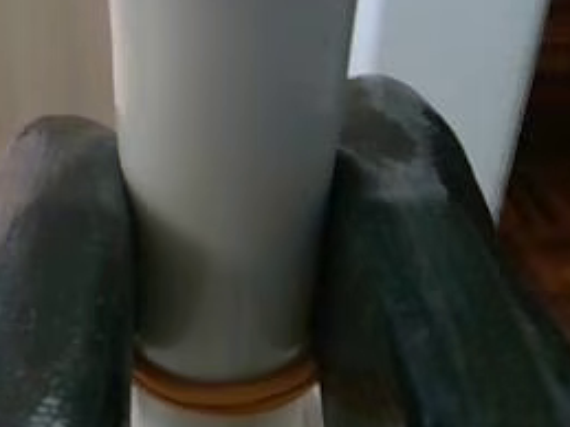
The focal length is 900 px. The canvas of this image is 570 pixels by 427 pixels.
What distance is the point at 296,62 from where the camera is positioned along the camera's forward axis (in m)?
0.070

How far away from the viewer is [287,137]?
0.239ft

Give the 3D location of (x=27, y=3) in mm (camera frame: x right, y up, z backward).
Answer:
(-334, 274, -1124)

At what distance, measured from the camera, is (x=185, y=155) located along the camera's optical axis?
0.077m

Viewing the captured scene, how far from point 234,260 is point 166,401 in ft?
0.062

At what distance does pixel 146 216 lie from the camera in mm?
83

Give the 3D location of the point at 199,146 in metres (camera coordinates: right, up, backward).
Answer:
(-0.007, 0.006, -0.076)

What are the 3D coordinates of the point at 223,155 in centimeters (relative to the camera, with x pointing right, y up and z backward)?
(-0.5, 0.5, -7.5)

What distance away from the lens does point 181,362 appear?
0.087 m

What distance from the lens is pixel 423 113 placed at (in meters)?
0.110

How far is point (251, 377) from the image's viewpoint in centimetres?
9.0

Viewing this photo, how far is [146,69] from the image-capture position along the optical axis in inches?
2.88

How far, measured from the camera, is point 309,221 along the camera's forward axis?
0.080m
